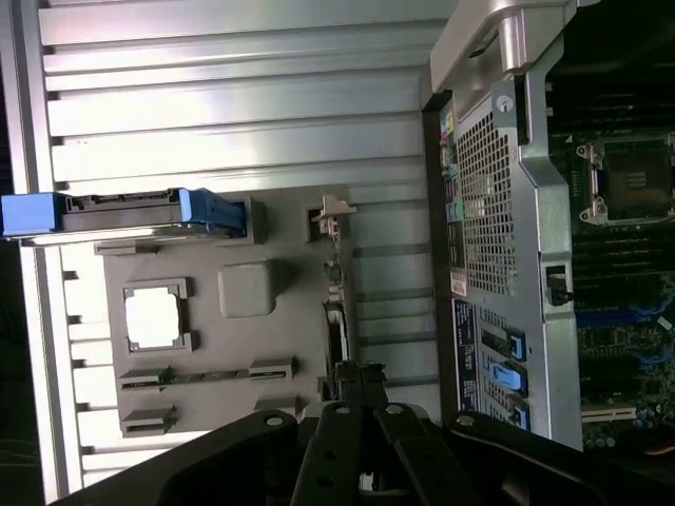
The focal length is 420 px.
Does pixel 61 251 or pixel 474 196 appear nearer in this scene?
pixel 474 196

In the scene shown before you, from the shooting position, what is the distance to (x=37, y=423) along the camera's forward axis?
0.373 m

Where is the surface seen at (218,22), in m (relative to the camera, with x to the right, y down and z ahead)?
(-0.104, -0.209, 0.365)

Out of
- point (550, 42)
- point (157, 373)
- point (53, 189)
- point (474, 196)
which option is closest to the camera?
point (550, 42)

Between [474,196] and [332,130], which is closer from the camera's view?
[474,196]

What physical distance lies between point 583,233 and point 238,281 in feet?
0.976

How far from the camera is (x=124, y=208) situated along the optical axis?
0.706 feet

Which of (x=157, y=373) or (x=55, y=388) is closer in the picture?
(x=157, y=373)

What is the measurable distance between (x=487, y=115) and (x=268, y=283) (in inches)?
6.65

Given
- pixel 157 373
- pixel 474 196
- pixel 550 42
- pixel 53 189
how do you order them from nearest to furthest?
pixel 550 42 < pixel 474 196 < pixel 157 373 < pixel 53 189

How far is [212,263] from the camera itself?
36.5 centimetres

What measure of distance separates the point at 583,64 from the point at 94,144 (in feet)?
1.404

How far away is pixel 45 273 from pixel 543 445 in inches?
16.37

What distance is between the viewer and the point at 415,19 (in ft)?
1.193

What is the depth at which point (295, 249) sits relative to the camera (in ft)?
1.205

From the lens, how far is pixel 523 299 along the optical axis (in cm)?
22.6

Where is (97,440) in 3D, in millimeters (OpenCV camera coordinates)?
(-219, 167, 377)

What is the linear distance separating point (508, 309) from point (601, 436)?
21.1 centimetres

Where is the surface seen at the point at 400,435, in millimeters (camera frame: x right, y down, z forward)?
(15, 41, 95)

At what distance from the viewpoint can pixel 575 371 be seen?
0.206 meters

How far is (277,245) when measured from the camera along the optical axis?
367mm

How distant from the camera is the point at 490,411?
1.104 ft

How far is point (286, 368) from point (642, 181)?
34.4 cm
